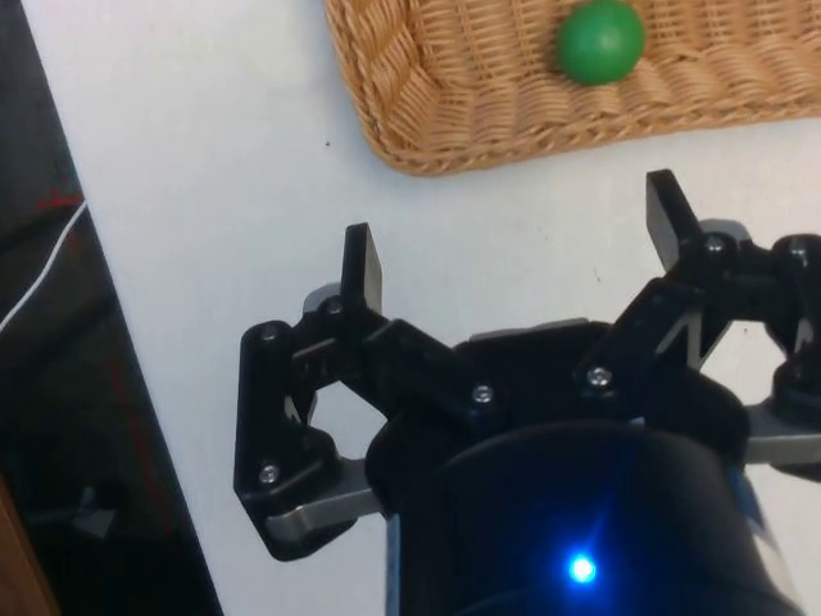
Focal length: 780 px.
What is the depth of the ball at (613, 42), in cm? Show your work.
Physical span ≈ 4.4 cm
Endpoints: (556, 42), (645, 42)
Apparent span = 645 − 556 = 89 px
Distance = focal length × physical span ÷ apparent span = 780 × 4.4 ÷ 89 = 38.6 cm
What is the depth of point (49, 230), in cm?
146.6
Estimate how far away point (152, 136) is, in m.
0.498
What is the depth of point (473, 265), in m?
0.502
